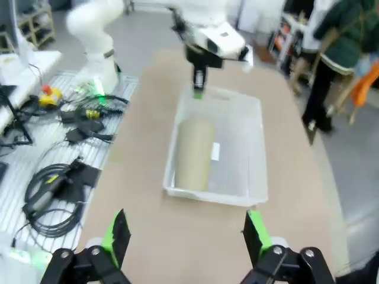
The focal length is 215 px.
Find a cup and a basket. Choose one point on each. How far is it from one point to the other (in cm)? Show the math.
Cup: pixel (195, 152), depth ≈ 44.1 cm
Basket: pixel (209, 194), depth ≈ 40.4 cm
Gap in the image plane ≈ 8.4 cm
Depth gap = 44.1 − 40.4 = 3.7 cm
Straight-line distance = √(gap in the image plane² + depth gap²) = √(8.4² + 3.7²) = 9.2 cm
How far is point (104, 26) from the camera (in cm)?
59.9
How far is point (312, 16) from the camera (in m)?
1.489
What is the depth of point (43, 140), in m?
0.651
